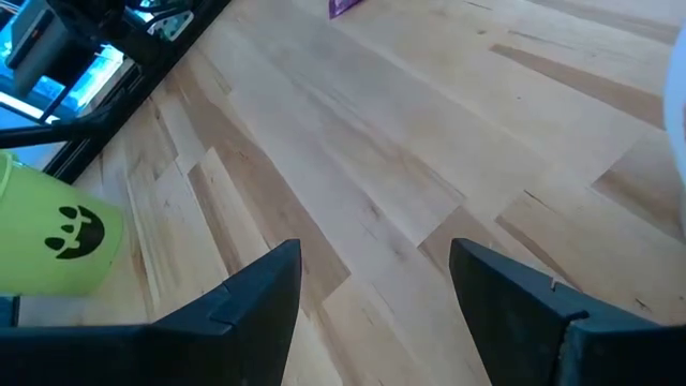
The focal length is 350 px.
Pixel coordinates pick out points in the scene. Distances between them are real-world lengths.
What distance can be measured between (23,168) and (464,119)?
0.410 metres

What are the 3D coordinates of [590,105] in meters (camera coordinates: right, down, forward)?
(0.138, -0.051, 0.197)

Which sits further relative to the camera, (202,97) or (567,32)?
(202,97)

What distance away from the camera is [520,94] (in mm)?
221

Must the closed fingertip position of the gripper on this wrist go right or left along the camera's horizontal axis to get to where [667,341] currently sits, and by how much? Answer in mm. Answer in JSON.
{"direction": "right", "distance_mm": 28}

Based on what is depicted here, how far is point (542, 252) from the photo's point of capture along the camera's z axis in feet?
0.596

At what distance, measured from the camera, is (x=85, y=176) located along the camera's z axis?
1.716ft

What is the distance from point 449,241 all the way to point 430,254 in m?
0.014

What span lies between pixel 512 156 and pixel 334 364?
0.168m

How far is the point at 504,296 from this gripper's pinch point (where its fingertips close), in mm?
41

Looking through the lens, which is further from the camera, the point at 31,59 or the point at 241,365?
the point at 31,59

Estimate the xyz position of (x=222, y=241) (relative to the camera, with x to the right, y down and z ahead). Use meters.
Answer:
(-0.114, 0.043, 0.311)

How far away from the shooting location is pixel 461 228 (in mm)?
208

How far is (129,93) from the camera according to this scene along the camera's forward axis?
508 mm

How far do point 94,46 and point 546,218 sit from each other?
0.567 m

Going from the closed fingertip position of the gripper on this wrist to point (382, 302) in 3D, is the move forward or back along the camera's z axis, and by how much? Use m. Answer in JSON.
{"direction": "forward", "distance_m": 0.106}

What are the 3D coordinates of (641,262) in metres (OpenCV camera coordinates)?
(0.136, 0.032, 0.160)

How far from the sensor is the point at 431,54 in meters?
0.272

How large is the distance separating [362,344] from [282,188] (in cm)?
14.6

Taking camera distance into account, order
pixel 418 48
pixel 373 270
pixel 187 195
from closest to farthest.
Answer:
pixel 373 270 → pixel 418 48 → pixel 187 195

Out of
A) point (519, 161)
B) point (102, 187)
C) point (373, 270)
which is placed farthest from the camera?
point (102, 187)

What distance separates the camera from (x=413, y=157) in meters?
0.244

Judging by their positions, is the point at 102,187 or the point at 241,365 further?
the point at 102,187

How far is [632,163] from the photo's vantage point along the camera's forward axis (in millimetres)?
176

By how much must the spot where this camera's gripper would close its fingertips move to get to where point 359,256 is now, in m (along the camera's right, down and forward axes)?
(-0.004, 0.024, 0.126)

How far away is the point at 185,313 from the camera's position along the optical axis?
0.202 ft
